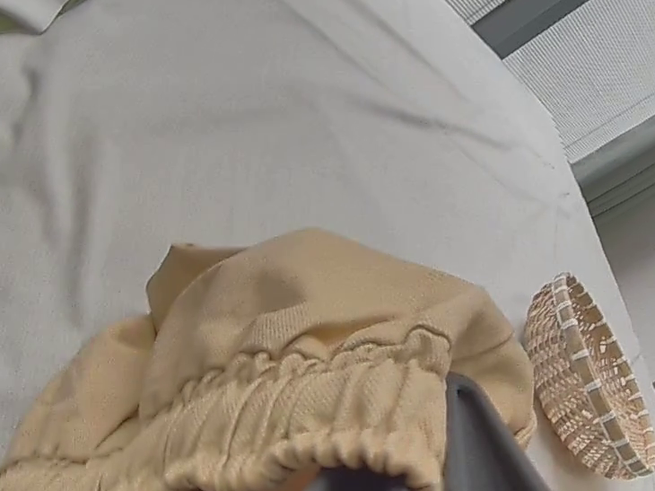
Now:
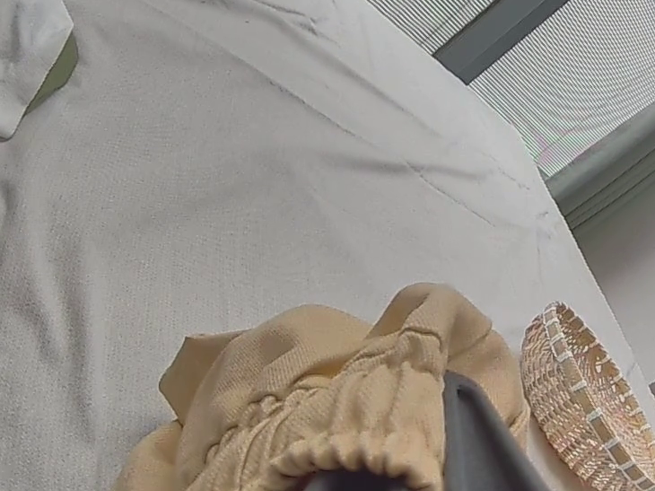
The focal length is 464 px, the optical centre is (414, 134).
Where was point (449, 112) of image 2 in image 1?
[480, 79]
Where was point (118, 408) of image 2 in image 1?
[111, 300]
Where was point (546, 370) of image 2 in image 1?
[549, 336]
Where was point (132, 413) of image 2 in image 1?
[123, 306]
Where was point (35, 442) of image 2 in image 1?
[22, 316]
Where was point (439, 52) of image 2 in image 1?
[475, 24]
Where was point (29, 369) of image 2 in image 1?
[29, 245]
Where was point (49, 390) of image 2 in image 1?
[46, 269]
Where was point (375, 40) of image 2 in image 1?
[413, 2]
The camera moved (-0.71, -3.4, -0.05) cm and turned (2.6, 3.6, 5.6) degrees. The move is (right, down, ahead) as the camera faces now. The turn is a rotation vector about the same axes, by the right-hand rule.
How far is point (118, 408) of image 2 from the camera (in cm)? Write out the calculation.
Match in image 1: (111, 300)
Lens distortion: too large to triangulate
Depth ≈ 20.2 cm
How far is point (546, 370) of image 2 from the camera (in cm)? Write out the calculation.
Match in image 1: (549, 336)
Lens distortion: too large to triangulate
Depth ≈ 48.0 cm
